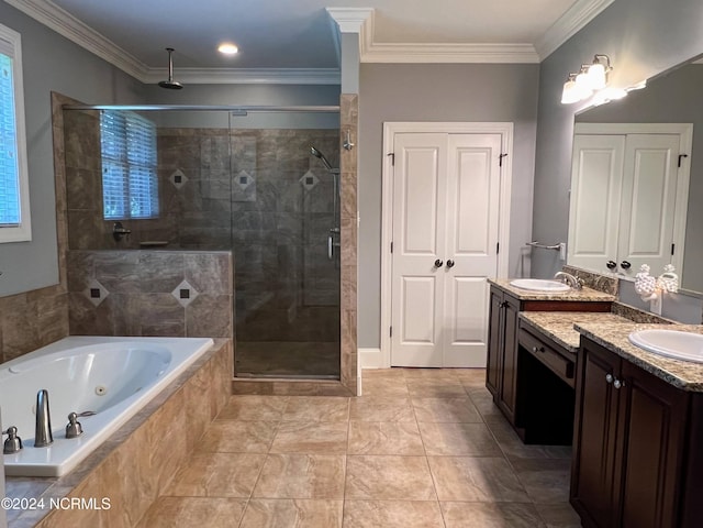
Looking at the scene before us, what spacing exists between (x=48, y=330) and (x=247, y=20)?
2.54m

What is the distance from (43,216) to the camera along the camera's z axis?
10.1 feet

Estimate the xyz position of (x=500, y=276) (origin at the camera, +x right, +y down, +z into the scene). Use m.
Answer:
(1.27, 0.11, 3.91)

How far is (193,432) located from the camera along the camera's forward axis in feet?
8.52

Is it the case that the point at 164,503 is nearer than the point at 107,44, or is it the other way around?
the point at 164,503

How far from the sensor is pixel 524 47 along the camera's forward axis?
3645 millimetres

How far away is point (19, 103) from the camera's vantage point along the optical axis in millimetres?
2811

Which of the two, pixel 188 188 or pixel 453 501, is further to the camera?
pixel 188 188

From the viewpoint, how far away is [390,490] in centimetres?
222

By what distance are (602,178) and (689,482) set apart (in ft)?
6.06

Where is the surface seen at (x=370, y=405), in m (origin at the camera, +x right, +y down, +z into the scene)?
(0.14, 1.00, 3.23)

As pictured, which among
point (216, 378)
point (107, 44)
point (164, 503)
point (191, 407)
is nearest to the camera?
point (164, 503)

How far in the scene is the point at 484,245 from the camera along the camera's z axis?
3.89 meters

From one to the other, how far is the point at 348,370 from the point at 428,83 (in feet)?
7.85

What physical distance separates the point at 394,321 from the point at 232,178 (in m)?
1.81

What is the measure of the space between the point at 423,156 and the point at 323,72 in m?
1.36

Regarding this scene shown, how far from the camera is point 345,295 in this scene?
3.32 metres

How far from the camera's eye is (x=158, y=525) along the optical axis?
6.41 ft

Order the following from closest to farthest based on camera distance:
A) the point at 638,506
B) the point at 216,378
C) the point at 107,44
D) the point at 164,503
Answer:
the point at 638,506, the point at 164,503, the point at 216,378, the point at 107,44

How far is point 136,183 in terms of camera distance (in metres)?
3.72

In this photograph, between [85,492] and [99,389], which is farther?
[99,389]

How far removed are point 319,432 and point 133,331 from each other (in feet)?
5.35

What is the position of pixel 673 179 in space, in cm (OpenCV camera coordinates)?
(150, -39, 213)
